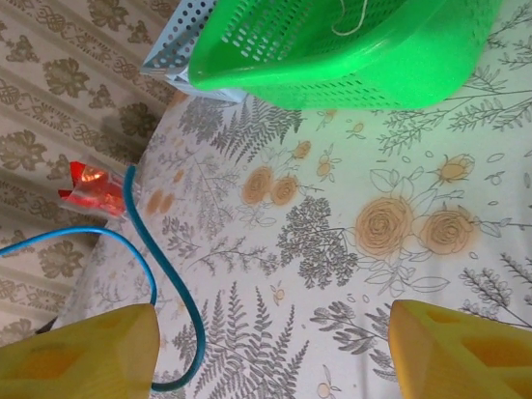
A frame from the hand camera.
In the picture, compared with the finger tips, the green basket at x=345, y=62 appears higher.
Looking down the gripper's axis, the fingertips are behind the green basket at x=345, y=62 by 0.119 meters.
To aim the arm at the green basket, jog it 0.036 meters right and 0.045 meters up.
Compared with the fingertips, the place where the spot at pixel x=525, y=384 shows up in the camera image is lower.
